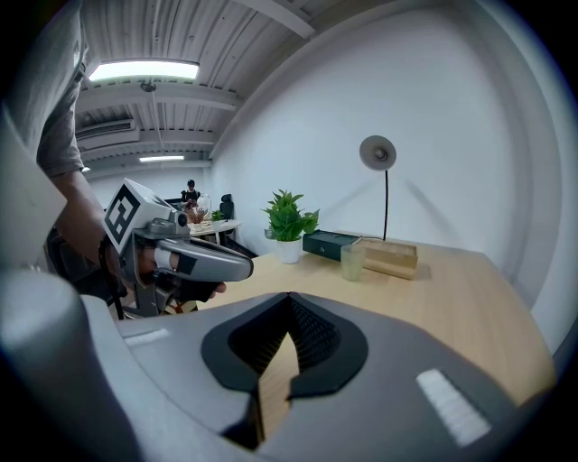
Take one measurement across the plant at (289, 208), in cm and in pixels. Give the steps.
Actual size ≈ 17.4 cm
Opposite edges: (284, 191), (299, 235)
Apparent size = sqrt((299 - 284)^2 + (235 - 191)^2) = 46 px
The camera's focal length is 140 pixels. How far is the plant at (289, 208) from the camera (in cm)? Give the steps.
Depth = focal length * actual size / apparent size = 140 * 17.4 / 46 = 53.0 cm
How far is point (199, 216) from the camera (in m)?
1.158
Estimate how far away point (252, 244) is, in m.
2.200
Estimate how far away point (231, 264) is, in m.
0.129
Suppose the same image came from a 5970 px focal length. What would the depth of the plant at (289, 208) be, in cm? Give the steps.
Depth = focal length * actual size / apparent size = 5970 * 17.4 / 46 = 2258.2 cm
